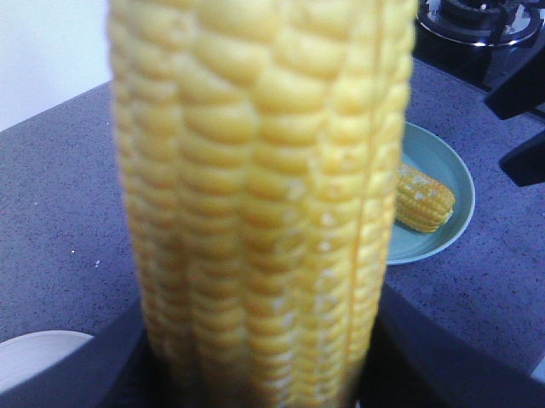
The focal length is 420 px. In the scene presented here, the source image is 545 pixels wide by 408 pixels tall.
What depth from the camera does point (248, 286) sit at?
68mm

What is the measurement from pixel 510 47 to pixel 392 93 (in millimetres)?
647

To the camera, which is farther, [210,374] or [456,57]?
[456,57]

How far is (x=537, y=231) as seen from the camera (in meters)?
0.407

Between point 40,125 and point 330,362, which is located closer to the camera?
point 330,362

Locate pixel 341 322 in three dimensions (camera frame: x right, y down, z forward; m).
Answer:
(0.014, 0.024, 0.075)

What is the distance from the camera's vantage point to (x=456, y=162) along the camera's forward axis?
0.429 metres

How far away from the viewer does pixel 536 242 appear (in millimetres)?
399

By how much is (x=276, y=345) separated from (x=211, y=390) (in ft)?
0.060

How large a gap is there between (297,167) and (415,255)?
13.89 inches

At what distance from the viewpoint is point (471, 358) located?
0.068 metres

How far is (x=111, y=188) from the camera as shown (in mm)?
479

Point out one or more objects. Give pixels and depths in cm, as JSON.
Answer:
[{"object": "green plate", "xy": [443, 166], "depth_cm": 44.0}, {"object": "white plate", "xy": [34, 358], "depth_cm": 33.8}]

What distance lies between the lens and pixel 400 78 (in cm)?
6.6

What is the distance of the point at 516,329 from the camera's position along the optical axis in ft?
1.137

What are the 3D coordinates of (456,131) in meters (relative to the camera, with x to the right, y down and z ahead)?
(0.232, -0.066, 0.502)

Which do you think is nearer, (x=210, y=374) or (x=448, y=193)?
(x=210, y=374)

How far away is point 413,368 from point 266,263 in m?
0.029
